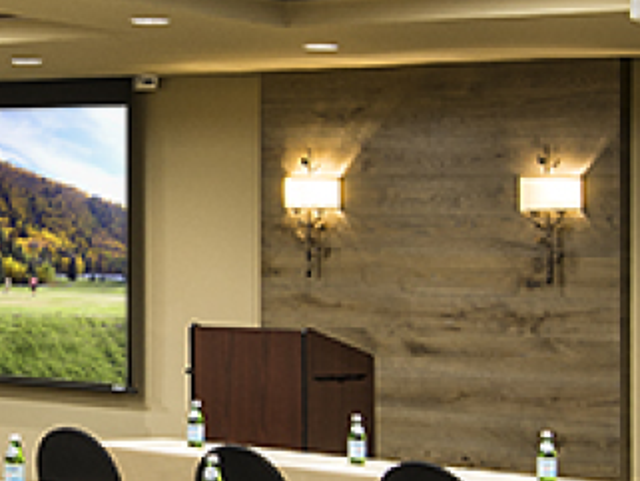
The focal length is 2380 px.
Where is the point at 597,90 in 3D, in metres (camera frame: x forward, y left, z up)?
(12.52, -1.35, 0.75)

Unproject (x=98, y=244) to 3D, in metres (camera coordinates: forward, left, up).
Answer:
(14.57, 1.35, -0.02)

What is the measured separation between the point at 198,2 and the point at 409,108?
314cm

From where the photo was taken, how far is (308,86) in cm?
1346

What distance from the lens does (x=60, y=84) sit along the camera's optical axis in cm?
1452

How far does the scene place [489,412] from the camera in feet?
42.3

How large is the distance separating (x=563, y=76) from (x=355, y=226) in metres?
1.49

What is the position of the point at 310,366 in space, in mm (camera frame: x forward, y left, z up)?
(12106, 67, -630)

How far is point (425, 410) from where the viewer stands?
13.1 metres

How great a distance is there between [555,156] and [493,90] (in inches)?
20.0

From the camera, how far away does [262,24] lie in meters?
10.7

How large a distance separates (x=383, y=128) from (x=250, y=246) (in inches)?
46.9

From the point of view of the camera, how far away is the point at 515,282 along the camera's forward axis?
1283 centimetres

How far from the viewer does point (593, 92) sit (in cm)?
1253

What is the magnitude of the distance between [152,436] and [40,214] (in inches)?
61.7

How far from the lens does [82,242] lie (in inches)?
576

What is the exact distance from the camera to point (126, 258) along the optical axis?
1441 cm
